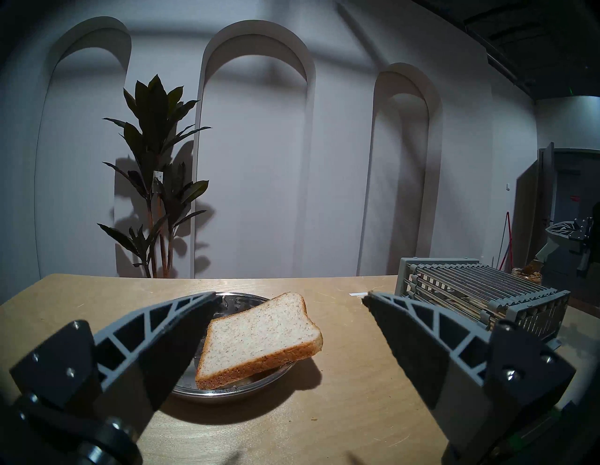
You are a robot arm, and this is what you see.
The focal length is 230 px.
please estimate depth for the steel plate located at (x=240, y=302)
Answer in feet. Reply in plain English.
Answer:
The z-distance from the camera to the steel plate located at (x=240, y=302) is 1.0 feet.
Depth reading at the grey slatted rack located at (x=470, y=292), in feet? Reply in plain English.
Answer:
The range from the camera to the grey slatted rack located at (x=470, y=292) is 1.0 feet.
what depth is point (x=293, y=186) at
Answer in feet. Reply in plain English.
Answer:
The estimated depth of point (x=293, y=186) from the camera is 6.0 feet.
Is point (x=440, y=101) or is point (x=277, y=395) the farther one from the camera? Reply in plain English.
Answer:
Of the pair point (x=440, y=101) and point (x=277, y=395), the one farther out is point (x=440, y=101).
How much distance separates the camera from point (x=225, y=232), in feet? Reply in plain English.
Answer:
From the look of it, point (x=225, y=232) is 5.7 feet from the camera.
